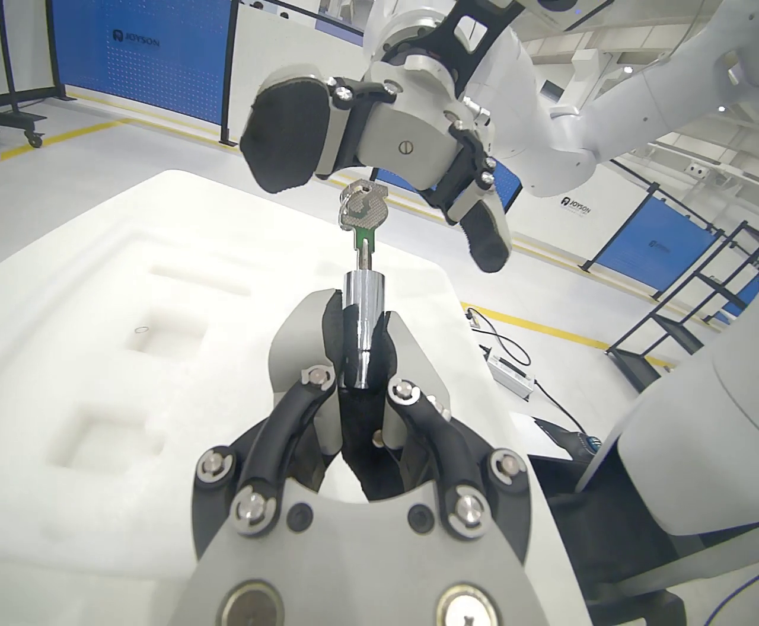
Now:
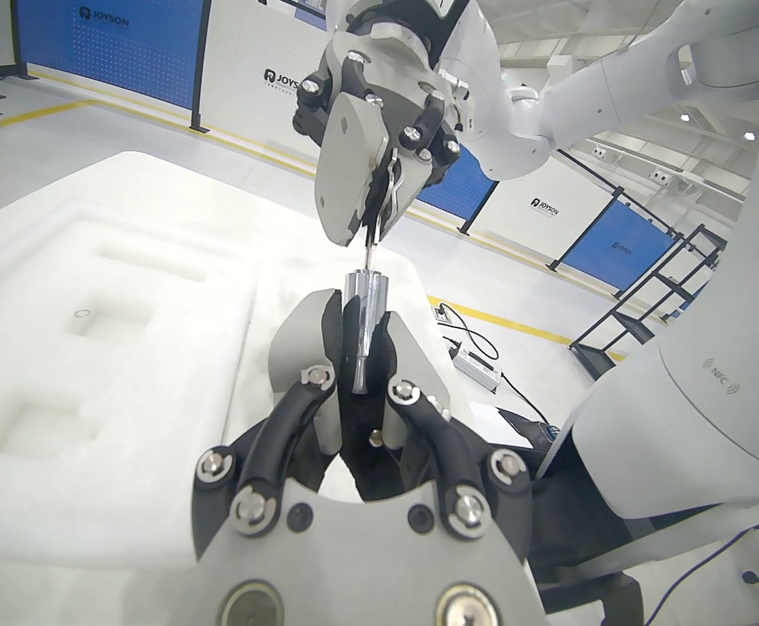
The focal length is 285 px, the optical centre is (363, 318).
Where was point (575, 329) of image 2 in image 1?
[612, 333]
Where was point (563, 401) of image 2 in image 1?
[601, 410]
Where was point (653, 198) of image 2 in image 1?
[690, 193]
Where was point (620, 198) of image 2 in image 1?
[656, 194]
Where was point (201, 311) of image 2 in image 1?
[249, 325]
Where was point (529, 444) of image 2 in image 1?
[568, 456]
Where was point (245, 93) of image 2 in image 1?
hidden
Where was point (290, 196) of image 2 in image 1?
[316, 204]
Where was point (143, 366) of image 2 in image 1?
[200, 380]
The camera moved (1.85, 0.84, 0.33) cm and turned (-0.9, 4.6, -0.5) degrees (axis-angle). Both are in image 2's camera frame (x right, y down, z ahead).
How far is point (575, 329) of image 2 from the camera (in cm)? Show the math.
Same point in image 1: (612, 333)
Lens distortion: too large to triangulate
Estimated depth ≈ 244.8 cm
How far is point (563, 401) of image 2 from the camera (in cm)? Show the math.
Same point in image 1: (601, 410)
Lens distortion: too large to triangulate
Estimated depth ≈ 163.8 cm
